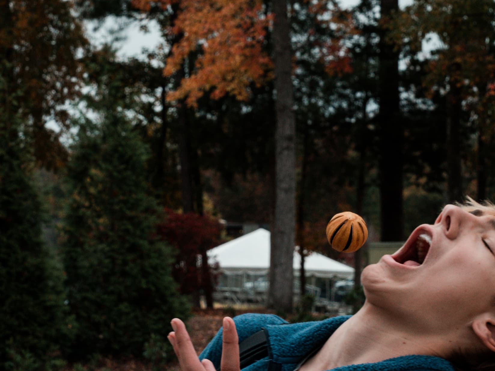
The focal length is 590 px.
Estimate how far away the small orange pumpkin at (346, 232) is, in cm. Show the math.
Edges: (325, 232), (367, 232)
True span ≈ 18.6 cm
Apparent span = 367 - 325 = 42 px
Depth = focal length × true span / apparent span = 590 × 18.6 / 42 = 261.3 cm
